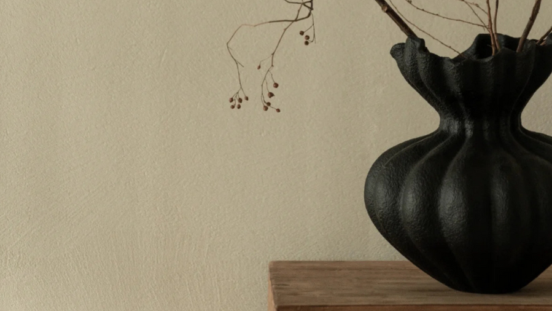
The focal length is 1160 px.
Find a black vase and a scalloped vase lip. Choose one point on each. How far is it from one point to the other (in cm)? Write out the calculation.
Black vase: at (481, 171), depth ≈ 127.5 cm
Scalloped vase lip: at (481, 43), depth ≈ 138.0 cm
Difference in the image plane ≈ 14.0 cm
Depth difference = 138.0 - 127.5 = 10.5 cm
Distance = √(difference in the image plane² + depth difference²) = √(14.0² + 10.5²) = 17.5 cm
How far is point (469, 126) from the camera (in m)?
1.324
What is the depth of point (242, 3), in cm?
157.5
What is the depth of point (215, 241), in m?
1.551
